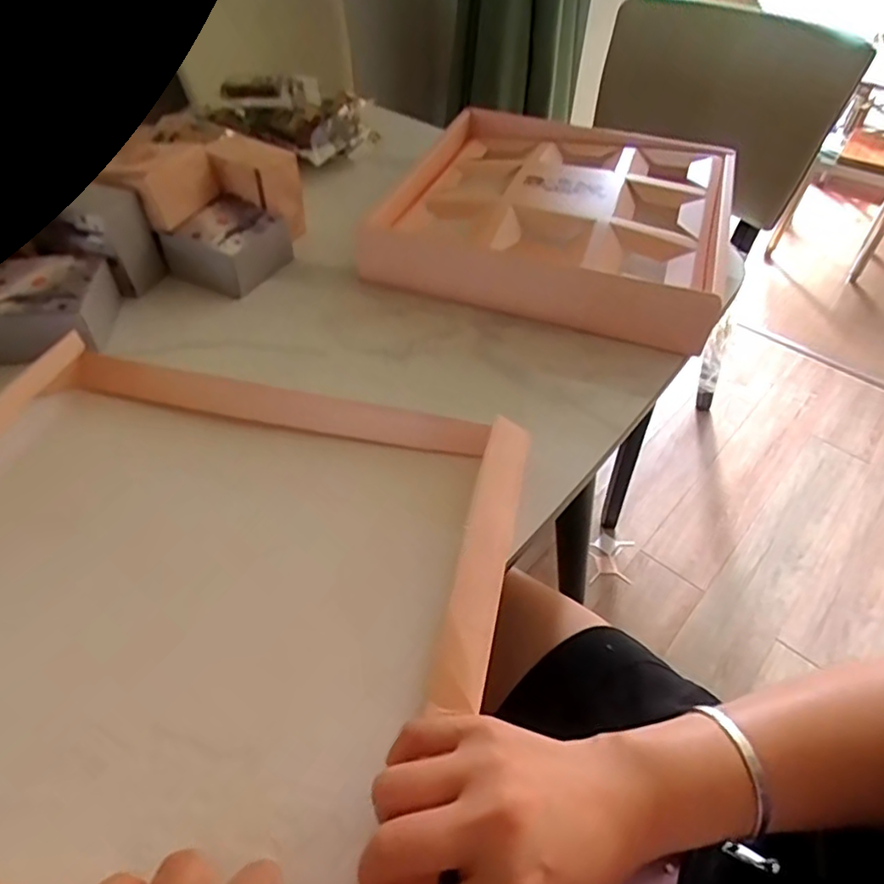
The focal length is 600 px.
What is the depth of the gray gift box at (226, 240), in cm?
60.1
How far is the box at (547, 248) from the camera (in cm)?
66.8
